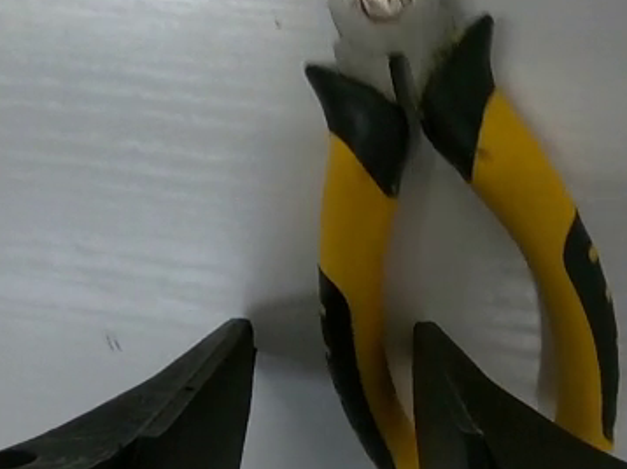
Q: Need depth of the pliers seen at x=386, y=0 from the camera.
A: around 11.6 centimeters
Q: how far the spot at x=254, y=51 from the pliers seen at x=386, y=0
A: around 2.9 centimeters
Q: distance from the spot at x=60, y=48 to the spot at x=349, y=200?
A: around 6.4 centimeters
Q: What's the distance from my viewpoint to the spot at x=349, y=200?
A: around 12.7 centimeters
Q: Between the spot at x=41, y=30 and the spot at x=274, y=74, how far is it?
A: around 4.6 centimeters
Q: Let me know the depth of the spot at x=291, y=146.
A: around 13.7 centimeters
